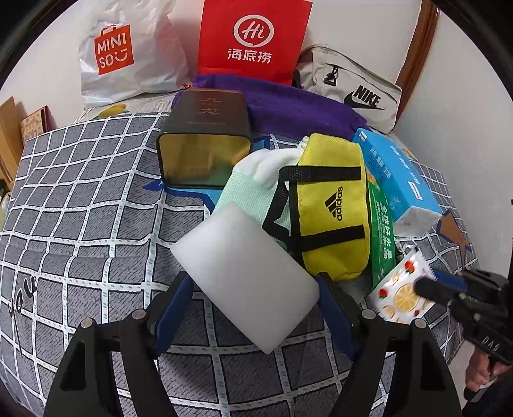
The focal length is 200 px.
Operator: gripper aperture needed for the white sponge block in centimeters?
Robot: 4.7 centimetres
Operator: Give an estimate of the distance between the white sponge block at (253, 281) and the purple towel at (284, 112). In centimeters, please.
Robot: 23.7 centimetres
